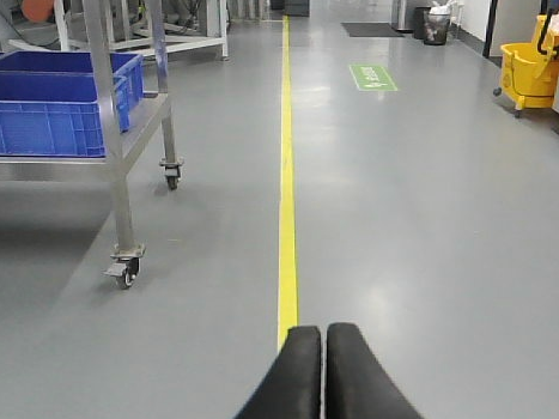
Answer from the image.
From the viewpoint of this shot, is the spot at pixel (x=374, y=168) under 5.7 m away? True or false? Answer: true
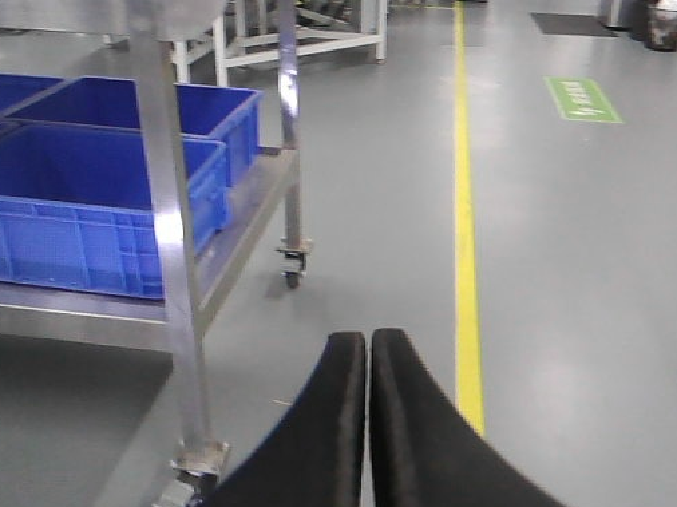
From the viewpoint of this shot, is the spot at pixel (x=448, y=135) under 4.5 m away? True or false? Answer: true
